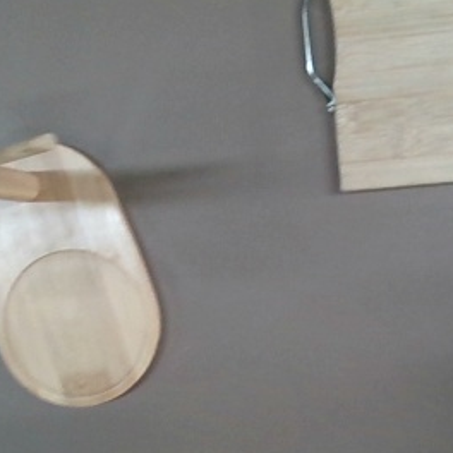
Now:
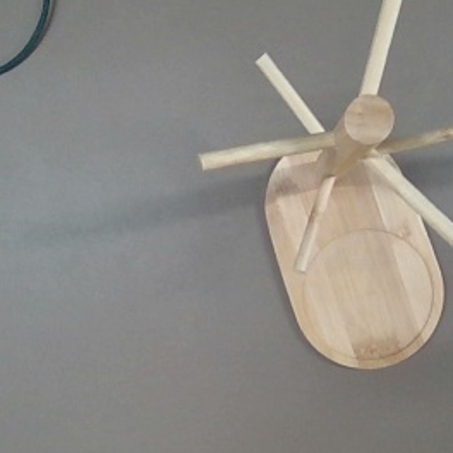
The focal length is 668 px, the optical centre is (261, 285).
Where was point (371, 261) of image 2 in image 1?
[78, 287]
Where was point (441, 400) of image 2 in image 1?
[164, 445]
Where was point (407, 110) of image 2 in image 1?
[122, 115]
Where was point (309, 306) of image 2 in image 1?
[12, 335]
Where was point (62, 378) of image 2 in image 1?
out of view
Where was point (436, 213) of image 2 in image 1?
out of view
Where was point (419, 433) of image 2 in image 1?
out of view
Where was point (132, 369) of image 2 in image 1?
out of view
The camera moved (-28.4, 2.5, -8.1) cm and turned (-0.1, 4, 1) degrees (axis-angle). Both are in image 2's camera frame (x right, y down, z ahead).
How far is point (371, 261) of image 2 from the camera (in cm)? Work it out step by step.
Same point in image 1: (78, 287)
Lens distortion: small
Without the rotation = (78, 287) rotated by (0.1, -4, -1) degrees = (27, 290)
Shift in x = 27 - 371 = -344 px
Pixels from centre = 27 - 261 = -234 px
Depth = (focal length * move right - pixels from centre * move ahead) / shift = (668 * (-28.4) - (-234) * (-8.1)) / (-344) = (-18971.2 - 1895.4) / (-344) = -20866.6 / (-344) = 60.7 cm
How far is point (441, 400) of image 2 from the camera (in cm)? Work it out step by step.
Same point in image 1: (164, 445)
Lens distortion: small
Without the rotation = (164, 445) rotated by (0.1, -4, -1) degrees = (119, 448)
Shift in x = 119 - 441 = -322 px
Pixels from centre = 119 - 261 = -142 px
Depth = (focal length * move right - pixels from centre * move ahead) / shift = (668 * (-28.4) - (-142) * (-8.1)) / (-322) = (-18971.2 - 1150.2) / (-322) = -20121.4 / (-322) = 62.5 cm
